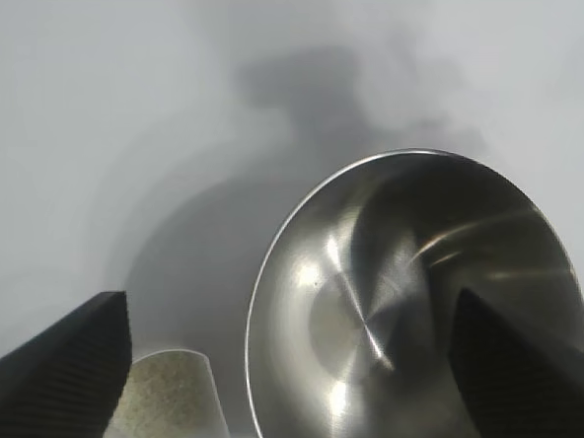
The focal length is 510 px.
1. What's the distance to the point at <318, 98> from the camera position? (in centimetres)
36.7 cm
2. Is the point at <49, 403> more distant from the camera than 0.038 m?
yes
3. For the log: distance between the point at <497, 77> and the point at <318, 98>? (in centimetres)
15.3 cm
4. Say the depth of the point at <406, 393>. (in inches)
13.8 in
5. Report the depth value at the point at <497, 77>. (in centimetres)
40.8 cm
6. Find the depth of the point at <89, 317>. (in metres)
0.105 m
